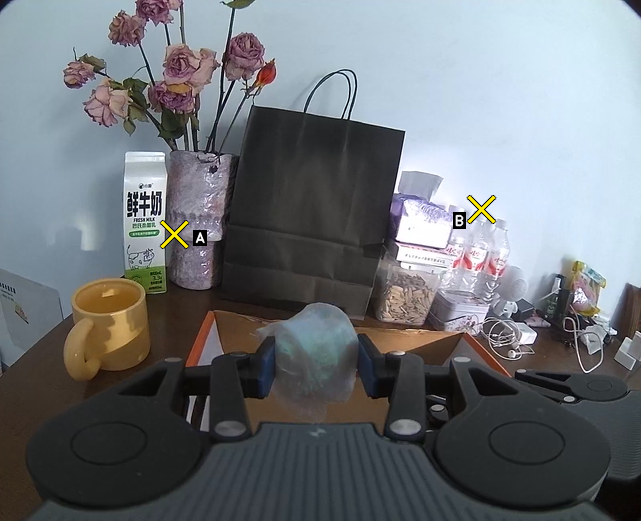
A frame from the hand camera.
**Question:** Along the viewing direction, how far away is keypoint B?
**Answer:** 0.578 m

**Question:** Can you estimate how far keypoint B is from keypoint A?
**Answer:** 0.613 m

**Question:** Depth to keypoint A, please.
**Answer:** 0.456 m

